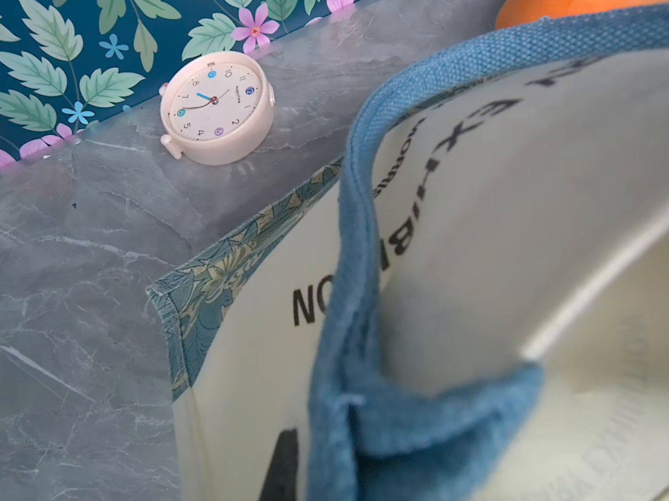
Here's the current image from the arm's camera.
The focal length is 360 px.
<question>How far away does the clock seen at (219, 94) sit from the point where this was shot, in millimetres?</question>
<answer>410</answer>
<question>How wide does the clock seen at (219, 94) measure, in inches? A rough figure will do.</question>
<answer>5</answer>
